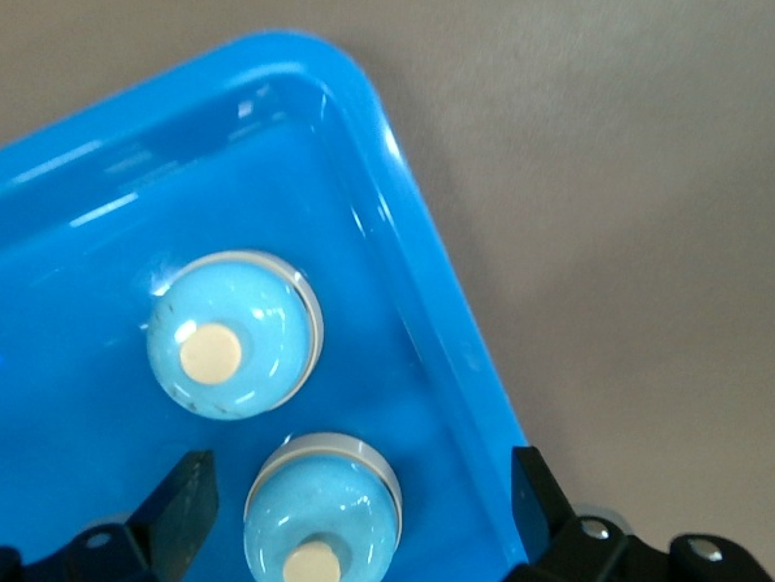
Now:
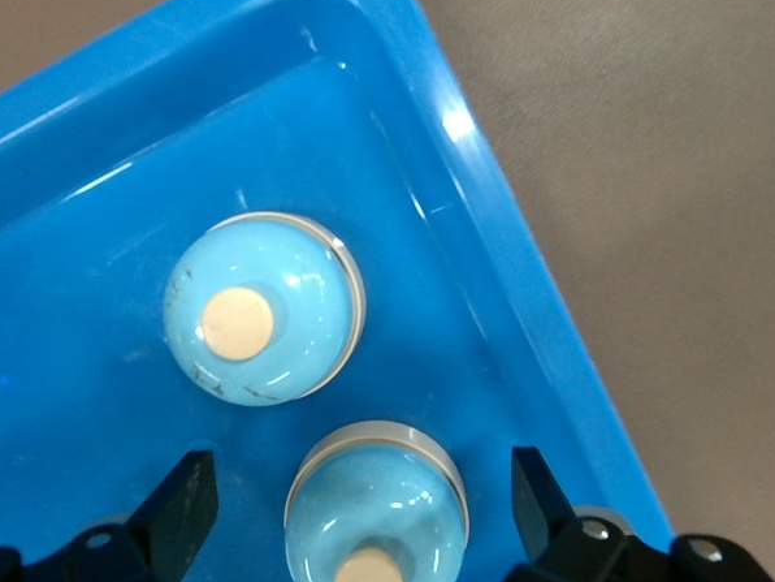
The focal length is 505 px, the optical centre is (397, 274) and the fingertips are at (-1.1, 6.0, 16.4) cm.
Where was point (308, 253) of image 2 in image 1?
[272, 291]
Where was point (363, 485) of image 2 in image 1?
[313, 488]
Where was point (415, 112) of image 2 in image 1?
[366, 178]
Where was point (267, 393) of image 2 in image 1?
[233, 411]
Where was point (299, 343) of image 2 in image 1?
[263, 368]
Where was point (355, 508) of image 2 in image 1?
[305, 508]
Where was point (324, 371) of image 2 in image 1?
[285, 390]
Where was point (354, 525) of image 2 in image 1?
[304, 522]
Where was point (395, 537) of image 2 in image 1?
[337, 533]
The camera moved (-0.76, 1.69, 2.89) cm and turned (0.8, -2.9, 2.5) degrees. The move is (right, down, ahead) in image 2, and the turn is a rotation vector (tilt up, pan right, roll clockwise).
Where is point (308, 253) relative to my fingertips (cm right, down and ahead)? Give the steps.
Match in image 1: (272, 291)
Lens distortion: small
With the camera's turn undone = (272, 291) rotated by (-0.8, 2.9, -2.5) degrees = (300, 303)
Shift in y = 303 - 253 = 50 px
Pixels from centre = 303 - 274 = 29 px
Depth = (focal length · move down - pixels from centre · move ahead) / shift = (505 · 1.69 - 29 · 2.89) / 50 = (853.45 - 83.81) / 50 = 769.64 / 50 = 15.4 cm
Right of the camera = (x - centre x) · depth / focal length = (308 - 397) · 15.4 / 505 = -2.7 cm
Down from the camera = (y - centre y) · depth / focal length = (253 - 274) · 15.4 / 505 = -0.6 cm
From the fingertips = (right, down, depth) - fingertips = (-2.7, -0.6, 15.4) - (-1.1, 6.0, 16.4) = (-1.6, -6.6, -1.0) cm
Between the fingers? no
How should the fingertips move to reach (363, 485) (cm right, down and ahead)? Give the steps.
Match in image 1: (313, 488)
Lens distortion: small
With the camera's turn undone = (313, 488) rotated by (-0.8, 2.9, -2.5) degrees = (348, 498)
Shift in x = 348 - 363 = -15 px
Pixels from centre = 348 - 397 = -49 px
Depth = (focal length · move right - pixels from centre · move ahead) / shift = (505 · (-0.76) - (-49) · 2.89) / (-15) = (-383.8 - (-141.61)) / (-15) = -242.19 / (-15) = 16.1 cm
Right of the camera = (x - centre x) · depth / focal length = (363 - 397) · 16.1 / 505 = -1.1 cm
Down from the camera = (y - centre y) · depth / focal length = (485 - 274) · 16.1 / 505 = 6.7 cm
From the fingertips = (right, down, depth) - fingertips = (-1.1, 6.7, 16.1) - (-1.1, 6.0, 16.4) = (0.0, 0.7, -0.3) cm
Between the fingers? yes
